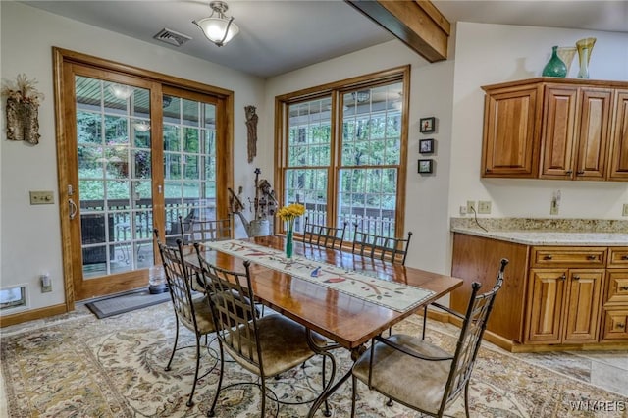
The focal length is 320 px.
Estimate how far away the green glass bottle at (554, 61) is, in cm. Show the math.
Edges: (555, 45), (555, 77)
Real size ≈ 26.4 cm
Size in pixels = 77 − 45 = 32 px
Distance = focal length × real size ÷ size in pixels = 320 × 26.4 ÷ 32 = 264.0 cm
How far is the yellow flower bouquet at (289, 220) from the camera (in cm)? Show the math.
Edges: (301, 203), (286, 258)
Real size ≈ 40.3 cm
Size in pixels = √((301 − 286)² + (258 − 203)²) = 57 px
Distance = focal length × real size ÷ size in pixels = 320 × 40.3 ÷ 57 = 226.2 cm
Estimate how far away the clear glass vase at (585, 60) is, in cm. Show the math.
Edges: (588, 37), (579, 78)
Real size ≈ 34.8 cm
Size in pixels = √((588 − 579)² + (78 − 37)²) = 42 px
Distance = focal length × real size ÷ size in pixels = 320 × 34.8 ÷ 42 = 265.1 cm
